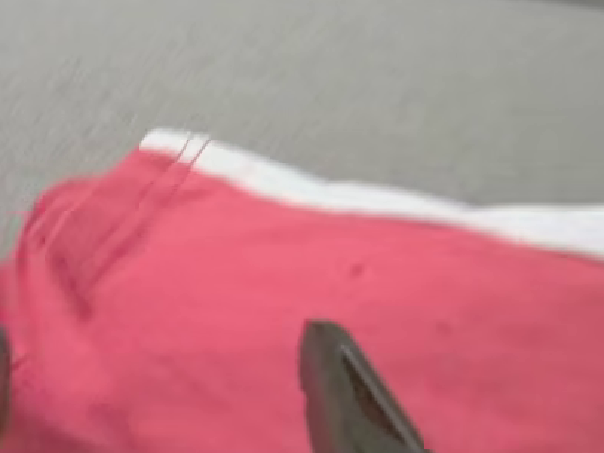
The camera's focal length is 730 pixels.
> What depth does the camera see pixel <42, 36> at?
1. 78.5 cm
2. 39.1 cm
2
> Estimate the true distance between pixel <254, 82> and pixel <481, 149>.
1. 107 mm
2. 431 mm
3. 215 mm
1
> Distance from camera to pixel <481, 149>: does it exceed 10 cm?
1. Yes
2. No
1
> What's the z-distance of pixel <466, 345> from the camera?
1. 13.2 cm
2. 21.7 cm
2
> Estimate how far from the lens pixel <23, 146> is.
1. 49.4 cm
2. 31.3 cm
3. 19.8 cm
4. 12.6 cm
2
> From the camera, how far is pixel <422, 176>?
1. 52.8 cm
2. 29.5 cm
2
